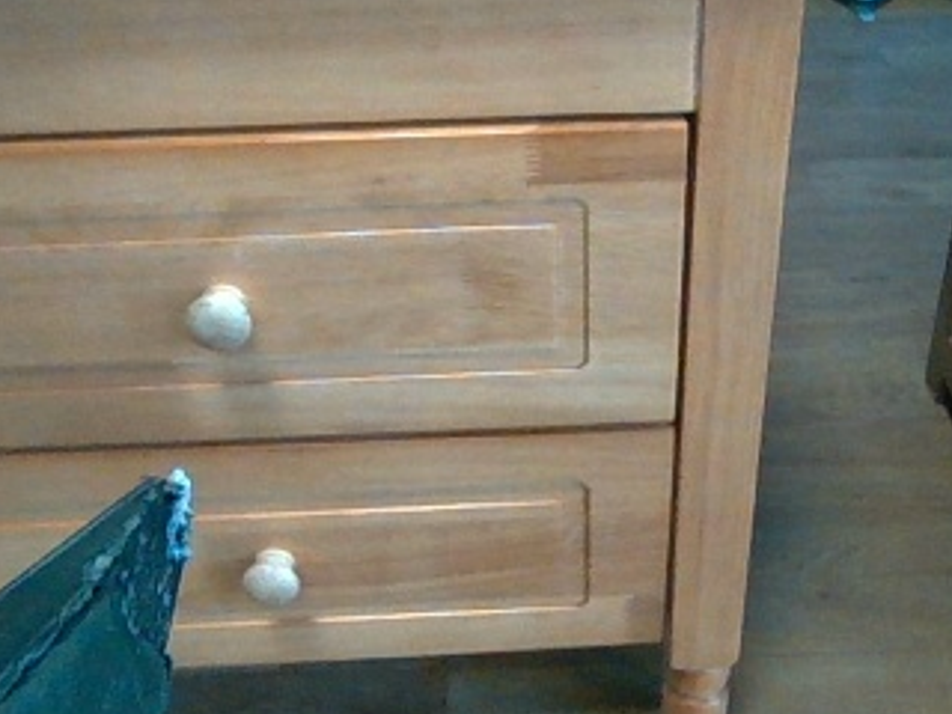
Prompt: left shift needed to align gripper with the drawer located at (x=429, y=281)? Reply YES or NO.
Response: YES.

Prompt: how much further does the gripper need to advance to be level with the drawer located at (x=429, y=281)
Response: 32.6 cm.

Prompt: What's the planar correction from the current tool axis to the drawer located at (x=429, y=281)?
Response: Left 6.0 cm / down 18.0 cm.

